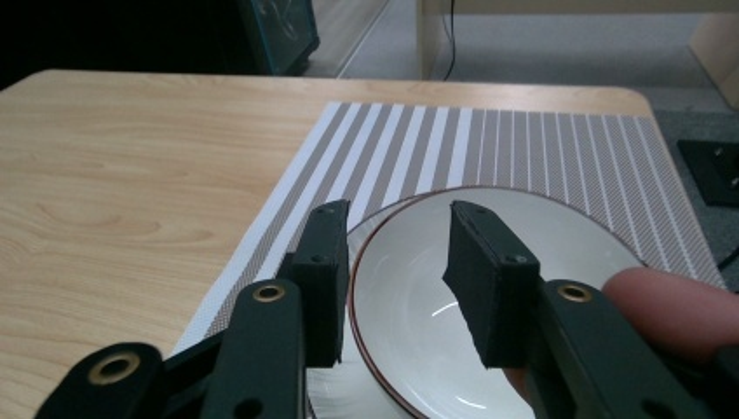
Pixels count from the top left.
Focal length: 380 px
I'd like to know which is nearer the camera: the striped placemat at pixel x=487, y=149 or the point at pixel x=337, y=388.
The point at pixel x=337, y=388
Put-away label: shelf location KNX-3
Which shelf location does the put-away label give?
KNX-3
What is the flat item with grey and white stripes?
A placemat
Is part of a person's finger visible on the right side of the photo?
Yes, it is
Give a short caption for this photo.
Black gripper over white plates on a table
